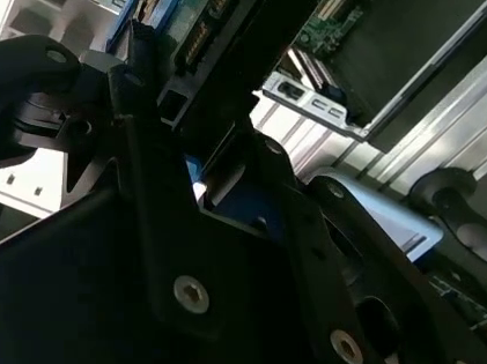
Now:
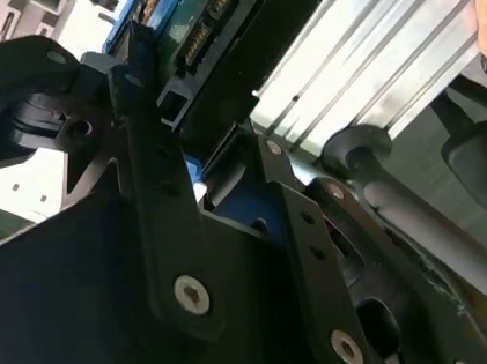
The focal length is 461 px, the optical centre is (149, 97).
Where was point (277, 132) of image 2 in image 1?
[369, 174]
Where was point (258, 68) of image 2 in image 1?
moved
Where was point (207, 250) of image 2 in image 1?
on the gripper
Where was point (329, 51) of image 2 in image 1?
hidden
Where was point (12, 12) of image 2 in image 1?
hidden
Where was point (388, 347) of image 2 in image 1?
on the gripper
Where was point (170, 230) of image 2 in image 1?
on the gripper
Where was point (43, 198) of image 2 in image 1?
hidden
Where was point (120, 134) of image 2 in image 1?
on the gripper
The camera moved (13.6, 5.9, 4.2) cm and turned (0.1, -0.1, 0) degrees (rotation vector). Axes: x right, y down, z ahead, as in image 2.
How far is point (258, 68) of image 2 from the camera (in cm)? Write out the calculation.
In image 1: it moved, so can't triangulate
Estimated depth ≈ 12.4 cm
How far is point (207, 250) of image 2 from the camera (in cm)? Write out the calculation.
In image 1: it moves with the camera, so can't triangulate
Estimated depth ≈ 7.2 cm
